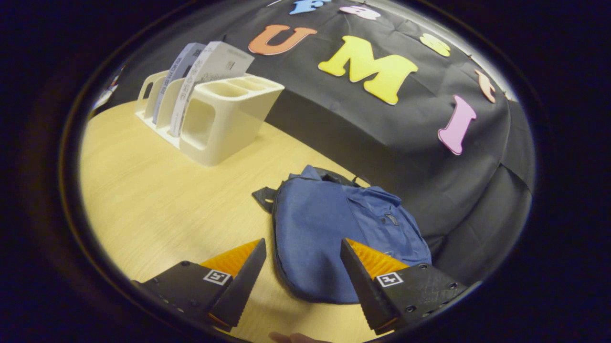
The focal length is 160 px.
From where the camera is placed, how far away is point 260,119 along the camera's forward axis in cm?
33.3

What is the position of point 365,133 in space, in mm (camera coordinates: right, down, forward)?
(245, -233, 545)

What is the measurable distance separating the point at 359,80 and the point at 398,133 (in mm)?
287

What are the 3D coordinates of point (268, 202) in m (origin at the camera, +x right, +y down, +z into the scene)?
(-0.057, 0.031, 0.256)

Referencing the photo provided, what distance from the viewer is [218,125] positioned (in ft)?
0.669

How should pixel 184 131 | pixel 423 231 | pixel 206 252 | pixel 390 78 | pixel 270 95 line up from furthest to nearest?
pixel 423 231
pixel 390 78
pixel 270 95
pixel 184 131
pixel 206 252

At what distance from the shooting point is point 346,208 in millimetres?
267

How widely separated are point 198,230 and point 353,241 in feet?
0.599

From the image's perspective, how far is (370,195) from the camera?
34.8cm

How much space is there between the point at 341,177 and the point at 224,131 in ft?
1.020

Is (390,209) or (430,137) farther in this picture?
(430,137)

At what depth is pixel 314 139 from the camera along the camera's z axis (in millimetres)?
631

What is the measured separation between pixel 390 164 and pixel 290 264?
0.597m

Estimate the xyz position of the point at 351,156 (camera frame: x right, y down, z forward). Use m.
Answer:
(0.202, -0.141, 0.616)

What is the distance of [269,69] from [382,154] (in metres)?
0.647

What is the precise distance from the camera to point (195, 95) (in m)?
0.160

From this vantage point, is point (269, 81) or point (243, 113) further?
point (269, 81)

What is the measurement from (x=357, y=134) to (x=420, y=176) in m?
0.345

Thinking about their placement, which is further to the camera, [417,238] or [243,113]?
[417,238]

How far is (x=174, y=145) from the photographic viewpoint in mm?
230

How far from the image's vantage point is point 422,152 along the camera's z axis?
19.44 inches

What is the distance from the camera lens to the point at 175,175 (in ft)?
0.641

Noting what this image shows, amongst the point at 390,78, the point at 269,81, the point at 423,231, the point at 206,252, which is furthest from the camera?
the point at 423,231
